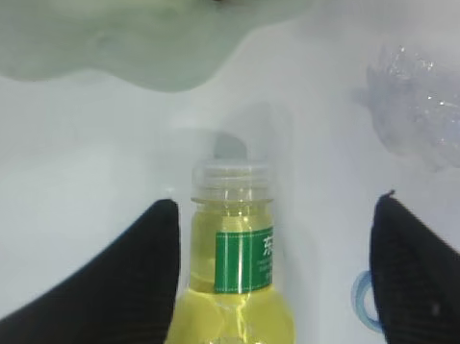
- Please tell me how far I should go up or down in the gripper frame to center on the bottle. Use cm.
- The TCP, moving up or down in the tool frame to center on the bottle, needs to go 8 centimeters down.
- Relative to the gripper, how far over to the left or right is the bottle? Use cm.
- The side-to-side move that centers the gripper on the bottle is 2 centimeters left.
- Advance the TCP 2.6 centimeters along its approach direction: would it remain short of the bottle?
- yes
